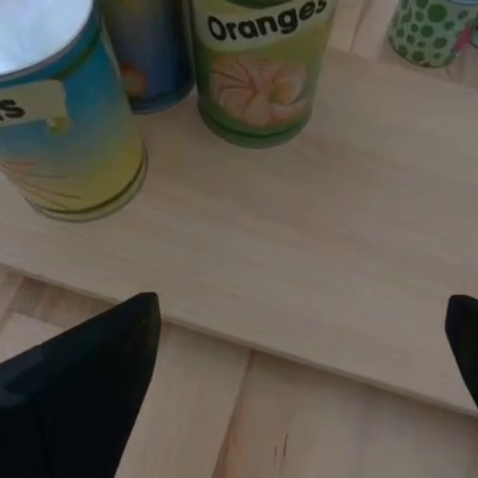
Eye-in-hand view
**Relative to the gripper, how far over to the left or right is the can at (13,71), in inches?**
From here, 3.6 in to the left.

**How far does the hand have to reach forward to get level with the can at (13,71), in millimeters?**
Roughly 45 mm ahead of the tips.

